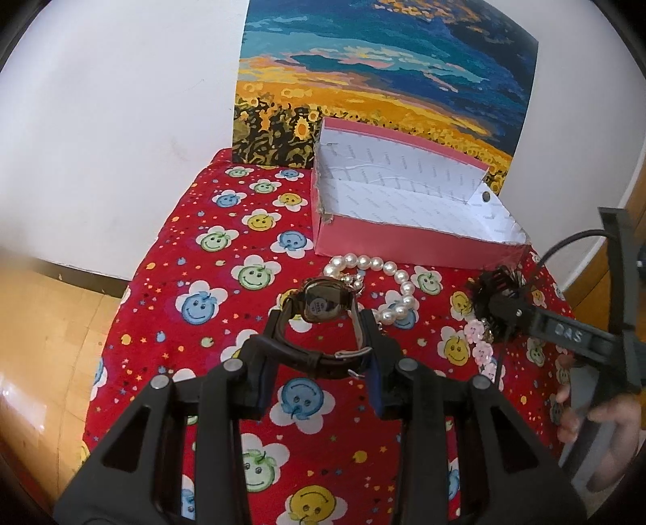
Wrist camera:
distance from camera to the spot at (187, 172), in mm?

Seen from the camera, the spot at (187, 172) lies at a depth of 406 millimeters.

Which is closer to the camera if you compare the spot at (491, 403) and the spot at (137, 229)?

Of the spot at (491, 403) and the spot at (137, 229), the shallower in depth is the spot at (491, 403).

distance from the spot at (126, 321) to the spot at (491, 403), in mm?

The distance from the spot at (126, 321) to the spot at (491, 403) is 220 millimeters.

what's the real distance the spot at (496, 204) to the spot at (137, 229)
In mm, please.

The vector from the spot at (496, 204) to the spot at (137, 229) has a length of 744 millimeters.

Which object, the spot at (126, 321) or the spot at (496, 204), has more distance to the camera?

Of the spot at (126, 321) and the spot at (496, 204), the one sitting further away is the spot at (496, 204).

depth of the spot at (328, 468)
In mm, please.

The camera is separated from the spot at (328, 468) by 106 millimeters.

